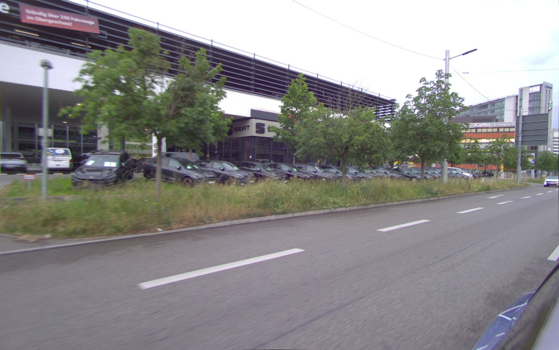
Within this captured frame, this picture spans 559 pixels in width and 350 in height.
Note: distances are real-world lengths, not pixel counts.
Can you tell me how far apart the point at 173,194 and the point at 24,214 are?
367 cm

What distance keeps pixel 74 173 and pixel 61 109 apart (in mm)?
6276

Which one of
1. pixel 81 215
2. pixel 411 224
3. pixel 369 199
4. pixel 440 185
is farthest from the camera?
pixel 440 185

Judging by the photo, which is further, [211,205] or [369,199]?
[369,199]

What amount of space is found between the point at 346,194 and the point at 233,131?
23.7 metres

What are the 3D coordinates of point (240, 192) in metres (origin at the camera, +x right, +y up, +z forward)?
(-1.20, -0.69, 9.84)

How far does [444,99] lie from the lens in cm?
1971

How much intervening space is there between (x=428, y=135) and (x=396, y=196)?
6481 millimetres

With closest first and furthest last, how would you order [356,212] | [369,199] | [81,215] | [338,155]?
[81,215], [356,212], [369,199], [338,155]

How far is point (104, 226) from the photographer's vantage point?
22.8 feet

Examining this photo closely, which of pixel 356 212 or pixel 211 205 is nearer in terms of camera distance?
pixel 211 205

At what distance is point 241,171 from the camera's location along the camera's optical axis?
17600 mm

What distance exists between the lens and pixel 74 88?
7801 millimetres

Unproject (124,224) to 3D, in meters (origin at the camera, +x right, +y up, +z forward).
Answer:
(-3.82, -1.27, 7.29)

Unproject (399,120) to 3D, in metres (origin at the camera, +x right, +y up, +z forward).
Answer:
(8.43, 3.30, 19.60)

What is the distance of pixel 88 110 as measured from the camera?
728cm

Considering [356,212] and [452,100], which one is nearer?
[356,212]

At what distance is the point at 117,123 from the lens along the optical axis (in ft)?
24.0

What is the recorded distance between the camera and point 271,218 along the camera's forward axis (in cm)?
952

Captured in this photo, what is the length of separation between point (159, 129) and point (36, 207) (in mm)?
3247

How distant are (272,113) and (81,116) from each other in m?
27.2

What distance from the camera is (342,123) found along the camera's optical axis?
47.3 feet

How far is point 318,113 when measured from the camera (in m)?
13.7
